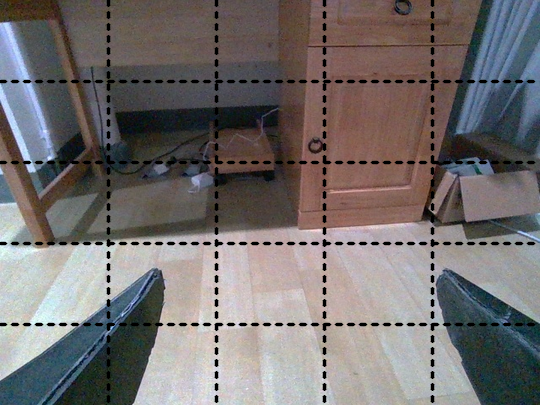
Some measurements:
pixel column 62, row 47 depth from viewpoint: 1140 mm
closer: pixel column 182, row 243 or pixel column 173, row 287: pixel column 173, row 287
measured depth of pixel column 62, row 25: 1122 mm
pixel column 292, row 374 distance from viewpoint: 652 mm
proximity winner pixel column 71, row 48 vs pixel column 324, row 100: pixel column 324, row 100
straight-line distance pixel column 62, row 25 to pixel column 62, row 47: 71 mm
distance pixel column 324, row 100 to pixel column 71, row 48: 925 mm
